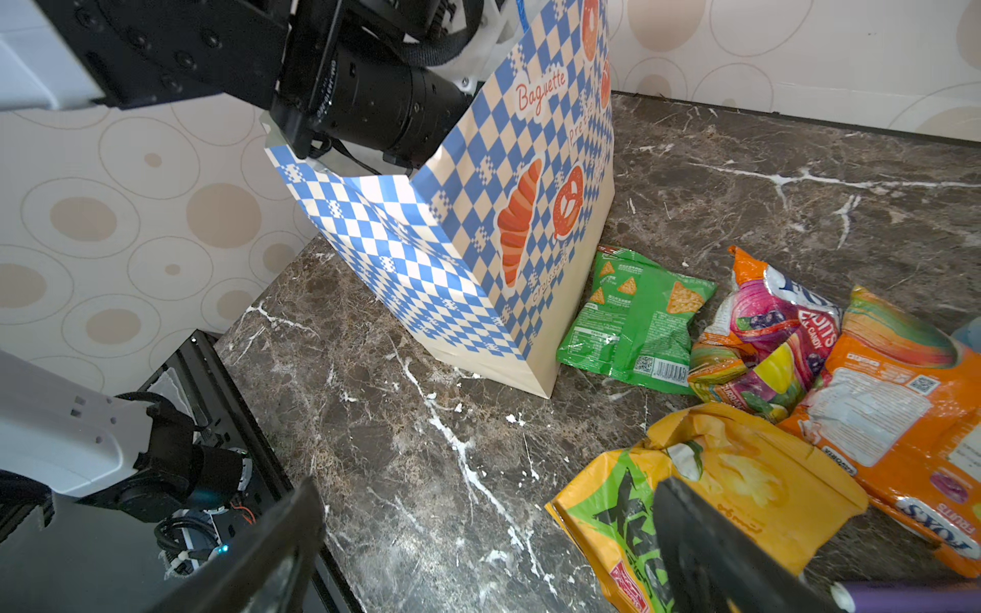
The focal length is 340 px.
**Question:** To push the yellow-and-green packet at (744, 456) off the farther of the photo's left and right edges, which side of it do I poke, right or left?
**Answer:** Right

**Question:** If the image is turned a quarter turn clockwise, does the orange packet at (892, 414) end up lower or higher than the yellow-and-green packet at (744, 456)?
**Answer:** Lower

**Question:** If a horizontal line sweeps up the photo from its bottom edge, which would it touch first, the multicoloured fruit-candy packet at (764, 340) or the yellow-and-green packet at (744, 456)?
**Answer:** The yellow-and-green packet

**Question:** To push the green chip packet at (636, 323) closer to the orange packet at (892, 414), which way in the camera image should the gripper shove it, left or right?
**Answer:** Right

